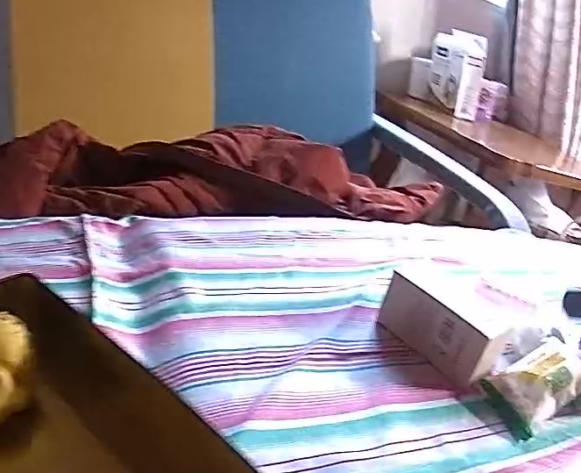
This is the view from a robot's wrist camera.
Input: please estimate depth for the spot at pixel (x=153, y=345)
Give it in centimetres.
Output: roughly 36.2 centimetres
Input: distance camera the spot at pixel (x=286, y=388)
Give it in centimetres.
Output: roughly 33.7 centimetres
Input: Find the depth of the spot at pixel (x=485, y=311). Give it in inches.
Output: roughly 15.8 inches
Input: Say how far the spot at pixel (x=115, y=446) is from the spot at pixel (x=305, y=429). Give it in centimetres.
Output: roughly 11.4 centimetres
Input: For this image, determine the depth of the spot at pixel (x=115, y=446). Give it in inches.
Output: roughly 10.3 inches
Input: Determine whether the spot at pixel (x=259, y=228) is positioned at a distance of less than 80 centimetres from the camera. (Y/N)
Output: Y
